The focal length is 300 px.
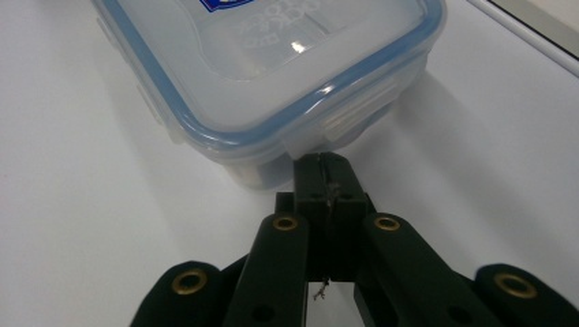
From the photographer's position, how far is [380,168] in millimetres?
122

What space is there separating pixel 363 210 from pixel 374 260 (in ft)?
0.05

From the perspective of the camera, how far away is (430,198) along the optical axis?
0.12 m

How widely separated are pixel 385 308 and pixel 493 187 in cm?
8.0

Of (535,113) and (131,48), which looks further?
(535,113)

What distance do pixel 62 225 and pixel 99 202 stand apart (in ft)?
0.05

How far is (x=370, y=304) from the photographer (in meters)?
0.07

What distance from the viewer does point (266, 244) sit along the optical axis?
63 mm

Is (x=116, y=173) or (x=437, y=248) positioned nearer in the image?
(x=437, y=248)

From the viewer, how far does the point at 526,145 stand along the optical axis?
12.1 centimetres

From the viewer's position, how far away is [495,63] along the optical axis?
141mm

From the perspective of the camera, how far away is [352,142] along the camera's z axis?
0.13 metres

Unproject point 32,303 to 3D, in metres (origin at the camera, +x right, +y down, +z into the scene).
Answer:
(-0.095, 0.052, 0.109)

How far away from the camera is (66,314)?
10.7 centimetres

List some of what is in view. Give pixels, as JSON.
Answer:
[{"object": "box", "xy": [273, 61]}]

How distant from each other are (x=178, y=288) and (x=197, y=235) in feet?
0.21

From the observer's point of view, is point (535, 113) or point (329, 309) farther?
point (535, 113)

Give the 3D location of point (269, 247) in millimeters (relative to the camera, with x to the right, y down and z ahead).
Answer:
(-4, 18, 62)
